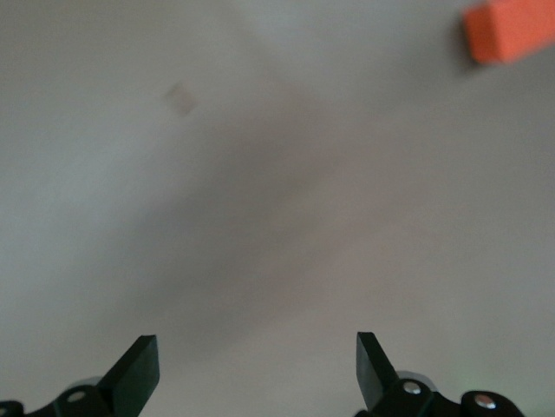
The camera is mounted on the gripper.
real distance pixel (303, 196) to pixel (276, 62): 5.8in
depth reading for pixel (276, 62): 12.9in
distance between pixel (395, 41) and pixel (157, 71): 9.3in
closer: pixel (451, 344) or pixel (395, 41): pixel (395, 41)
